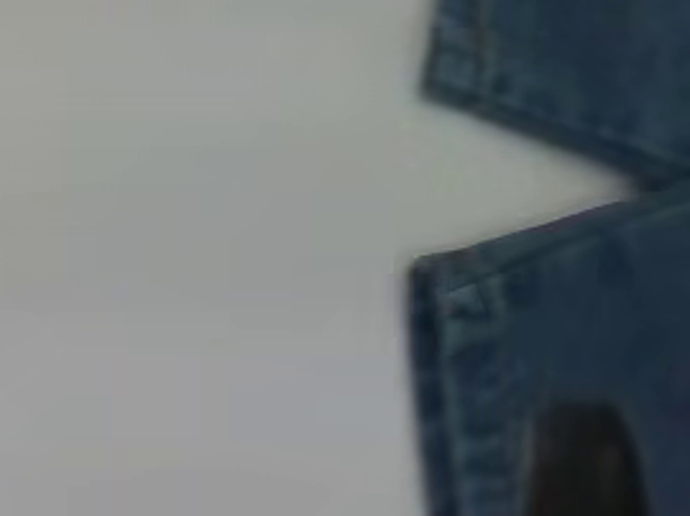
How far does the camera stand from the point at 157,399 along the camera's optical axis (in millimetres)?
461

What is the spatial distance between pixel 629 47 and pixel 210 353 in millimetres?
175

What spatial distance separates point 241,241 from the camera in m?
0.484

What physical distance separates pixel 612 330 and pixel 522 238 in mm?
40

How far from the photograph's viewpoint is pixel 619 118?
1.655 ft

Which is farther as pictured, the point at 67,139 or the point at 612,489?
the point at 67,139

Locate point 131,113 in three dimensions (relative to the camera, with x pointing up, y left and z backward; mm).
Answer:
(46, 68, -501)

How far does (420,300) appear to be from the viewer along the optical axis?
1.555 feet

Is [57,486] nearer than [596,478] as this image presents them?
No

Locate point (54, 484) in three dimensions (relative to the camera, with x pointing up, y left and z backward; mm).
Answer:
(-63, 81, -448)

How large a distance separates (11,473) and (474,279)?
0.475 ft

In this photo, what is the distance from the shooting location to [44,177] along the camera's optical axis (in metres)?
0.488

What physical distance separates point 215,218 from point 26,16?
95mm

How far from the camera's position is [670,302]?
0.470 metres

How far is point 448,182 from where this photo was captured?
1.636 ft

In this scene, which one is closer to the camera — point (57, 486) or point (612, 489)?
point (612, 489)

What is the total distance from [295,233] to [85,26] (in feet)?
0.330

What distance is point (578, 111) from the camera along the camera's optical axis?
0.506 metres

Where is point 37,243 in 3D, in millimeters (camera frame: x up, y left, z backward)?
(4, 93, -479)

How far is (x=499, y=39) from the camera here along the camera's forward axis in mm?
518

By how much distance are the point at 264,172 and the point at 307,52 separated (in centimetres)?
4.8
